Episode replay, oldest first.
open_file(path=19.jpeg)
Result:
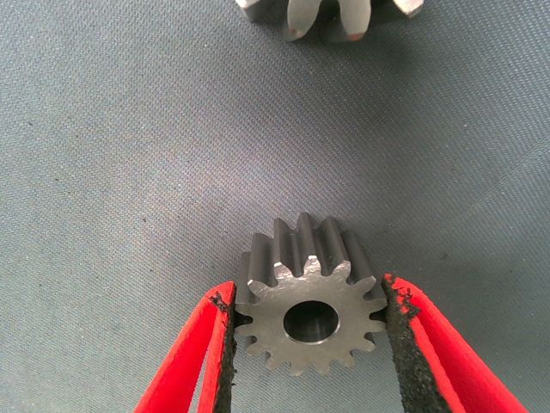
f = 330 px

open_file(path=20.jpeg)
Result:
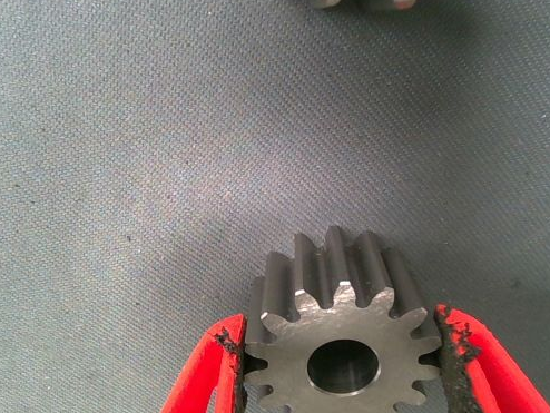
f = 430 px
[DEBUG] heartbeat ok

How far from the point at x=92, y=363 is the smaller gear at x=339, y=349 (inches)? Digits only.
3.0
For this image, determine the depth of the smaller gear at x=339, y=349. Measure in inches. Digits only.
3.7
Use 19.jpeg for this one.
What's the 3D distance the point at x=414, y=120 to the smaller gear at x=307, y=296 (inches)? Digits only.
2.3
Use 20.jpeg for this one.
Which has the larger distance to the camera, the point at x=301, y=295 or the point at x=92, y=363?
point at x=92, y=363
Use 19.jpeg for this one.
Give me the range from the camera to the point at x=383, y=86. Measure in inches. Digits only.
3.6
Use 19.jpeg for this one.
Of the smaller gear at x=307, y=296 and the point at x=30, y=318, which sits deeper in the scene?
point at x=30, y=318
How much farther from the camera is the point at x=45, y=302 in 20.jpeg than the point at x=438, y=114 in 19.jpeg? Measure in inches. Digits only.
0.9
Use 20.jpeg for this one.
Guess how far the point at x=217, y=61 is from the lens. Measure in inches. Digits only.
3.6
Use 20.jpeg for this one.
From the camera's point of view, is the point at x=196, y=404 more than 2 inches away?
Yes
